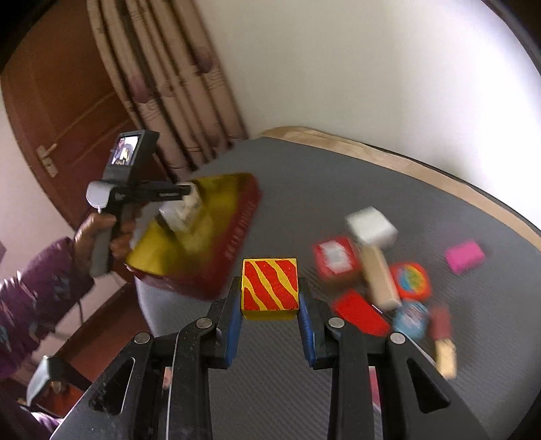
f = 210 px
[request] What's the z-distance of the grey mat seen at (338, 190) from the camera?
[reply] It's roughly 0.36 meters from the lens.
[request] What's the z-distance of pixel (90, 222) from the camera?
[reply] It's roughly 0.19 meters from the lens.
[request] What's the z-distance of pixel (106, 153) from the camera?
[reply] It's roughly 0.70 meters from the lens.
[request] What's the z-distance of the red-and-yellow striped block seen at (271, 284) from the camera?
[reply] It's roughly 0.10 meters from the lens.
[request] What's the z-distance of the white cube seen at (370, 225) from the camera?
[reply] It's roughly 0.25 meters from the lens.
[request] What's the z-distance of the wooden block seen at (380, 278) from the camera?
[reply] It's roughly 0.20 meters from the lens.
